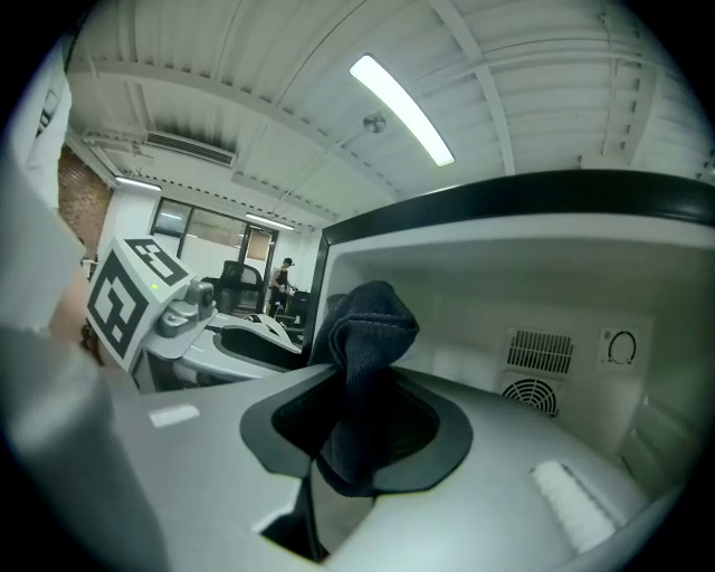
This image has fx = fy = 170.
Prompt: Which is the closer of the two, the point at <396, 160> or the point at <353, 134>?
Response: Looks like the point at <353, 134>.

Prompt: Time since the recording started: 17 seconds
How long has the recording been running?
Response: 17 seconds

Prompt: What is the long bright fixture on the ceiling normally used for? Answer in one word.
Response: Lighting

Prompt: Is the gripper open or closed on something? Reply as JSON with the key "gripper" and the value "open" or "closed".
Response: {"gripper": "closed"}

Prompt: Can you tell how far the dark blue cloth at pixel <363, 324> is from the camera? Answer in centimeters.
Response: Looks like 9.5 cm.

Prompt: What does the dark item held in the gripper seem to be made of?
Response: It seems to be made of fabric.

Prompt: Now find how far the dark blue cloth at pixel <363, 324> is from the point at <363, 336>. Answer in centimeters.
Response: Somewhere around 0.7 cm.

